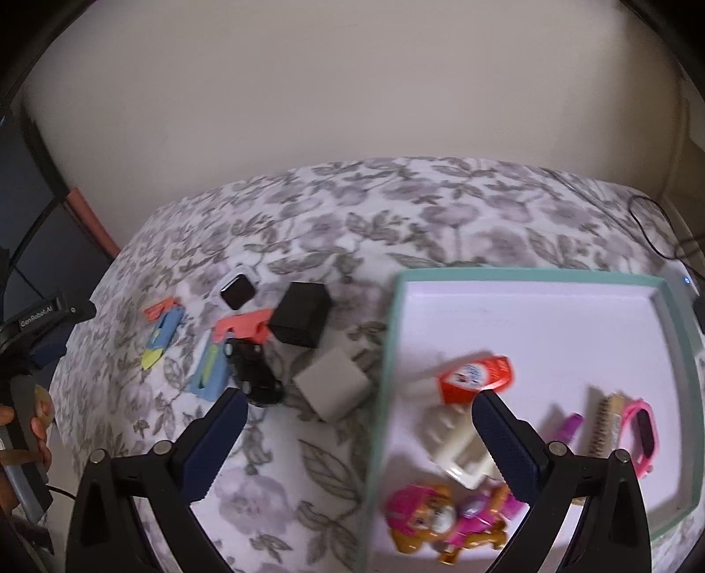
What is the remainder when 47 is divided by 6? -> 5
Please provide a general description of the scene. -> A flower-patterned surface holds several small items, including dark and pale blocks and some blue and red pieces. To the right, a white tray with a green rim contains a red-and-white tube, a colourful toy figure and other small objects. Dark gripper fingers extend into the view from the bottom, and a hand holding a device is visible at the left edge.
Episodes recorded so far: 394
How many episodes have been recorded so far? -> 394 episodes
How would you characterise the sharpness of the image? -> Slightly soft and grainy.
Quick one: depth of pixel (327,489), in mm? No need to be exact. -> 160 mm.
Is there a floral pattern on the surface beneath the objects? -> Yes, the surface has a floral pattern.
